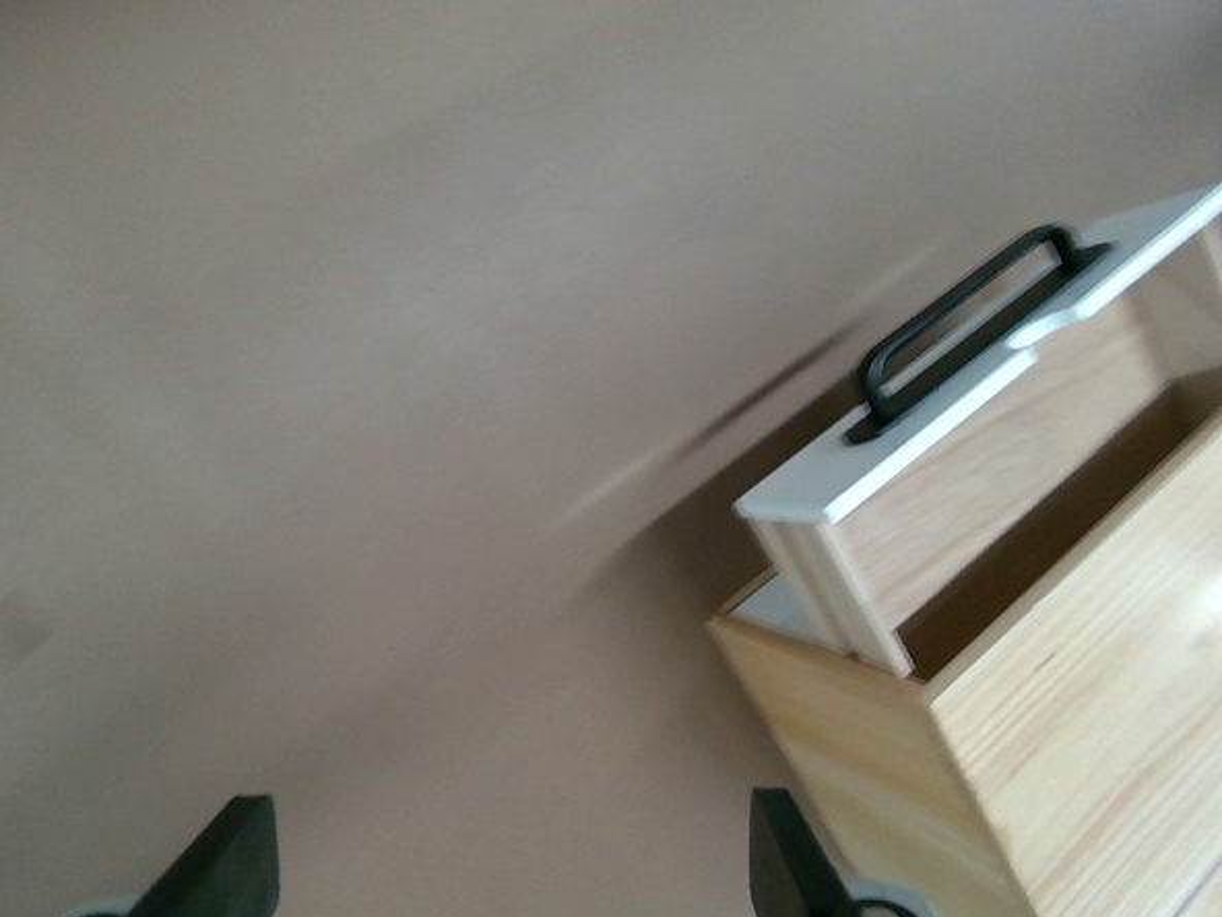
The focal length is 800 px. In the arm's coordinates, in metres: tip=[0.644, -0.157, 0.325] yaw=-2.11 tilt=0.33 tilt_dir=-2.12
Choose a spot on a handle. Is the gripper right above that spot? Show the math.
Handle: pixel (888, 403)
Spot straight below the gripper: (369, 567)
Offset right in the image: about 0.244 m
Offset up in the image: about 0.087 m
Image right, in the arm's axes = (cos(yaw), sin(yaw)) = (cos(-2.11), sin(-2.11)) = (-0.513, -0.858)
Image up, in the arm's axes = (-sin(yaw), cos(yaw)) = (0.858, -0.513)
Move = offset right * image right + offset up * image up = 0.244 * (-0.513, -0.858) + 0.087 * (0.858, -0.513) = (-0.051, -0.254) m
Target = tip + move = (0.644, -0.157) + (-0.051, -0.254) = (0.593, -0.411) m
Length of the move = sqrt((-0.051)^2 + (-0.254)^2) = 0.259 m
Lined up (within 0.02 m)? 0.259 >= 0.02, so no
